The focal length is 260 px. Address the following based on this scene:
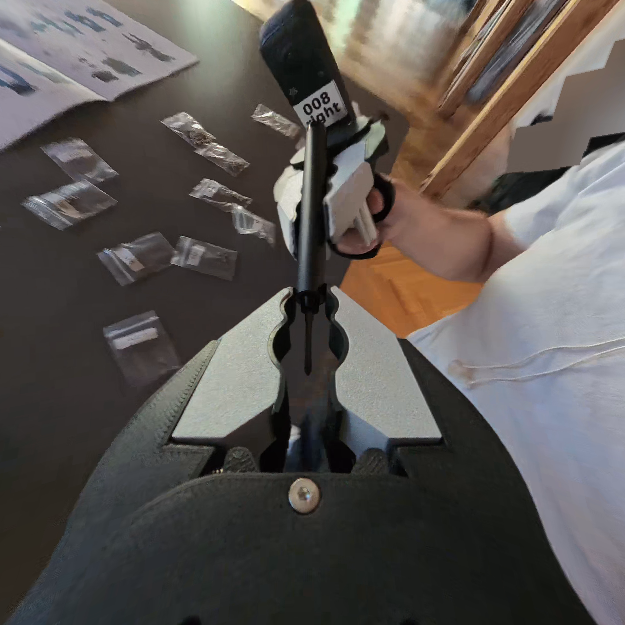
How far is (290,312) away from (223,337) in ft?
0.13

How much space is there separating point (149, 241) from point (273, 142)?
26.9 centimetres

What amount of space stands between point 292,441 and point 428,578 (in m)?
0.22

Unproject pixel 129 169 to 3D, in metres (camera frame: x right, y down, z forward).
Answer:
(-0.212, -0.165, 0.303)

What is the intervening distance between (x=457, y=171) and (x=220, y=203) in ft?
8.76

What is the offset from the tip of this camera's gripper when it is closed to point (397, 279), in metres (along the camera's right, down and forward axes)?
(0.635, -0.228, 1.793)

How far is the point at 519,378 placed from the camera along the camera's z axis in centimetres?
21.0

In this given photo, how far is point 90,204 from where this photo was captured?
268 millimetres

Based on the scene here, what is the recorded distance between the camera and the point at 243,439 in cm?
6.6

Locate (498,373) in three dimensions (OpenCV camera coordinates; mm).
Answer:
(160, 53, 226)

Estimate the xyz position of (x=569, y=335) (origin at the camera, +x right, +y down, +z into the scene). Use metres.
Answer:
(0.189, 0.017, 0.193)

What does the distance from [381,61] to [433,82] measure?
108.3 cm

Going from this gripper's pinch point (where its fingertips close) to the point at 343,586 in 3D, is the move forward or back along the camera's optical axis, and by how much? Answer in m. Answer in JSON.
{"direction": "back", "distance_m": 0.113}

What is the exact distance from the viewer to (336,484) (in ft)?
0.17

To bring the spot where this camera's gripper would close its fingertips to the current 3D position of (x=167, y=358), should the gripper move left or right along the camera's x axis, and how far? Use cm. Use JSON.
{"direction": "left", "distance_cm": 12.6}

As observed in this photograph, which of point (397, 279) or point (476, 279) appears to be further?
point (397, 279)

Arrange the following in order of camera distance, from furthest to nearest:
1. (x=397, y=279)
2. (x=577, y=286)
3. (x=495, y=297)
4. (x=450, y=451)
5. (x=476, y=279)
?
(x=397, y=279), (x=476, y=279), (x=495, y=297), (x=577, y=286), (x=450, y=451)

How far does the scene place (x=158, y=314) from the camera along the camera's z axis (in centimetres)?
24.3

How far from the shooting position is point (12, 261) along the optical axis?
0.22m

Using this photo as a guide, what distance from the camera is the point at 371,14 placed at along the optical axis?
15.716 feet

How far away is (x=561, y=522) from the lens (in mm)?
166

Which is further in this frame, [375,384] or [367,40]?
[367,40]

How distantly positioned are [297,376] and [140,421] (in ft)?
0.66

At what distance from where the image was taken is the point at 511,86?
5.972 ft

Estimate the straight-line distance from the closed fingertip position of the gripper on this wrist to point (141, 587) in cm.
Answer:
12.9

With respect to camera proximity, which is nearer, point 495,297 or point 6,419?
point 6,419

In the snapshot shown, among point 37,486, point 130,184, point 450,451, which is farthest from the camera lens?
point 130,184
